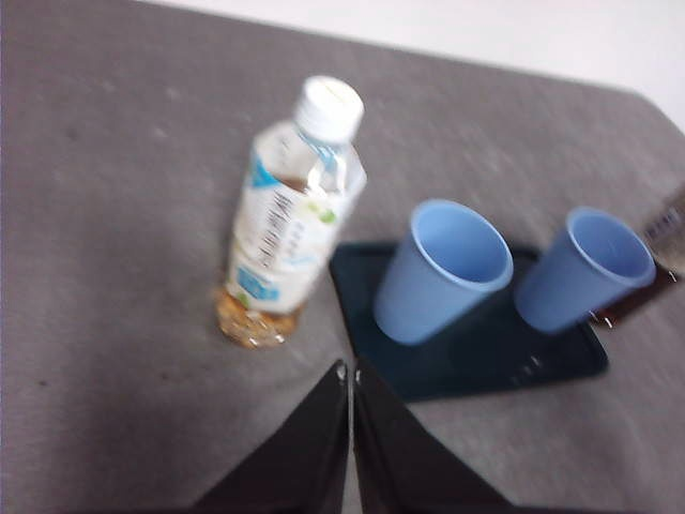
### Is this statement false or true: the bottle located at column 305, row 181 is not to the left of the blue cup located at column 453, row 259?
False.

### Suppose scene points in front of the lens get negative z values. Which object's z is the maximum of the two, the blue cup or the bottle located at column 305, row 181?
The bottle.

### To crop the bottle located at column 305, row 181 out of the photo while keeping the blue cup, which edge should you trim from: top or bottom?
Top.

### Does the blue cup miss out on being the less distant of it and the bottle located at column 305, row 181 from the lens?
Yes.

### If the bottle located at column 305, row 181 were moved halfway toward the blue cup, would it then be left of the blue cup in the camera's view?
Yes.

